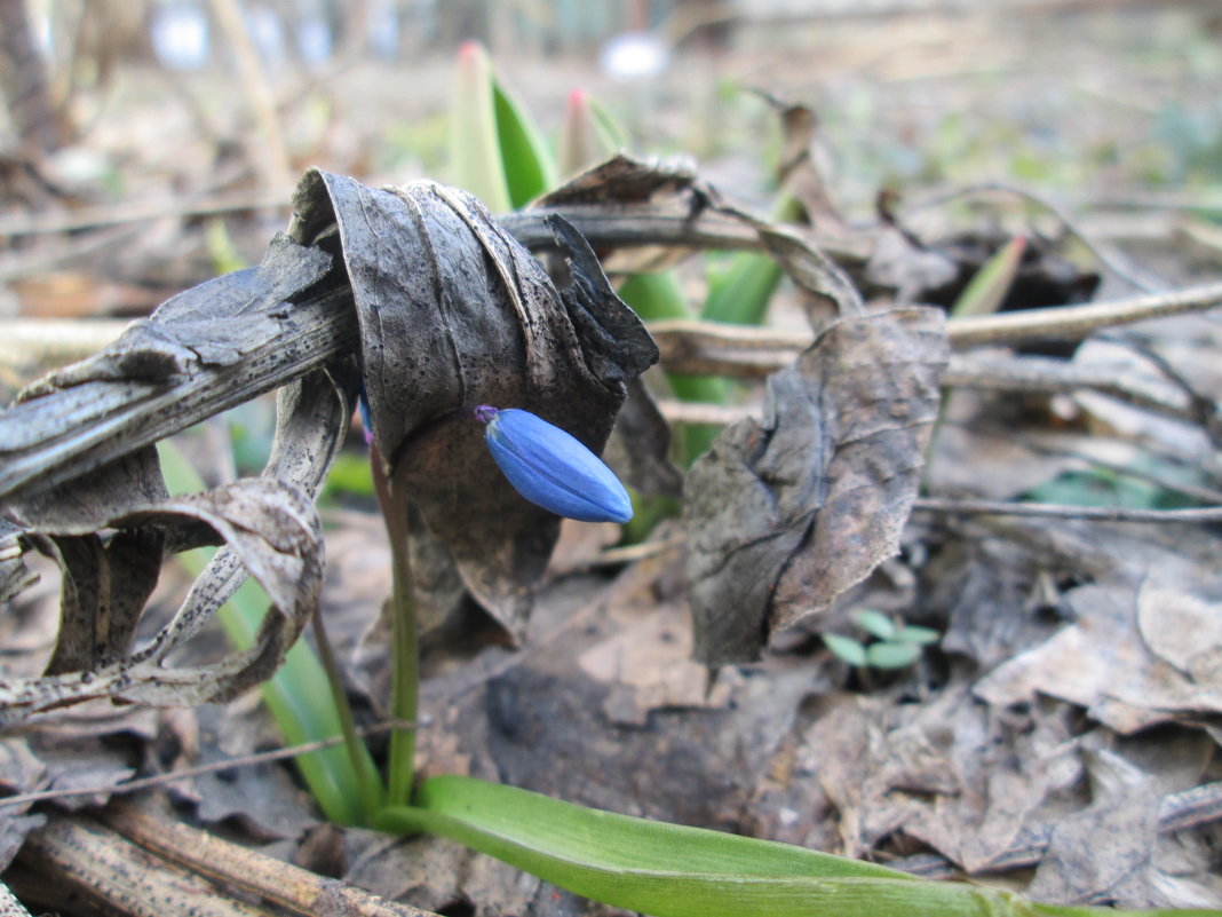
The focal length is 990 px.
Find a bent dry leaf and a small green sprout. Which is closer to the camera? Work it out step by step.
Bent dry leaf: at (473, 357), depth ≈ 8.5 cm
Small green sprout: at (882, 643), depth ≈ 12.4 cm
Comparison: 8.5 < 12.4
Closer: bent dry leaf
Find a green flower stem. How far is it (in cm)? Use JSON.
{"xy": [398, 635], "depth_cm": 10.0}
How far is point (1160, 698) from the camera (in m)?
0.11
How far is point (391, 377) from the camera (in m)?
0.08
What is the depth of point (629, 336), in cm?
8.8
